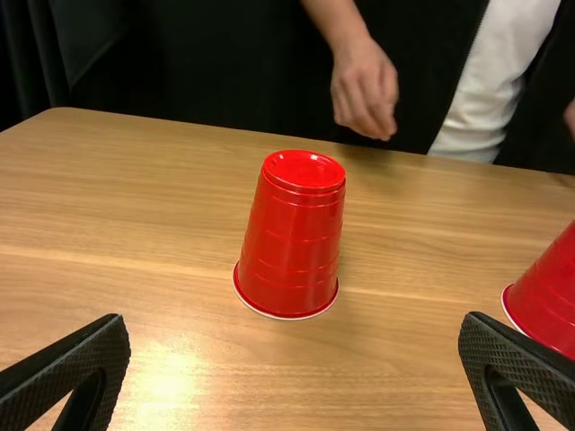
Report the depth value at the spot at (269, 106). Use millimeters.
The camera is 616 millimeters from the spot at (269, 106).
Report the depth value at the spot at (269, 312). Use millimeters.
The camera is 278 millimeters from the spot at (269, 312).
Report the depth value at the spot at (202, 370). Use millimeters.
The camera is 233 millimeters from the spot at (202, 370).
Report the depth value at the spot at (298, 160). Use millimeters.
The camera is 266 millimeters from the spot at (298, 160).
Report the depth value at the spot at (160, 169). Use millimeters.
The camera is 449 millimeters from the spot at (160, 169).
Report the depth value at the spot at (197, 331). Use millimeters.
The camera is 257 millimeters from the spot at (197, 331).
